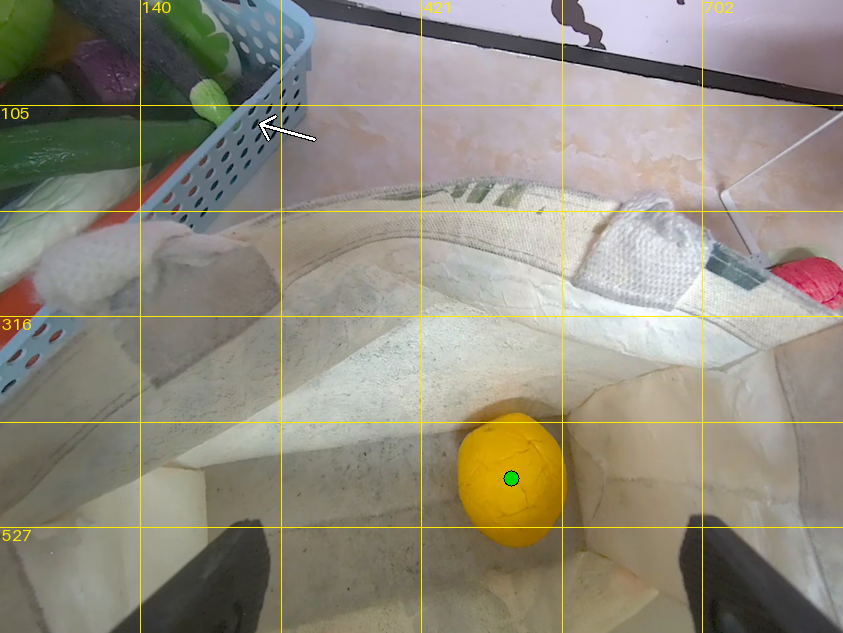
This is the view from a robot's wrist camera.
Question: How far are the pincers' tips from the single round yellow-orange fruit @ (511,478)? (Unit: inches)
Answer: 7.7

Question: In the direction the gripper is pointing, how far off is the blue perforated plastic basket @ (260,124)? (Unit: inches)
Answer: 10.8

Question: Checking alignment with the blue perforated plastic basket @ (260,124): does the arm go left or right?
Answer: left

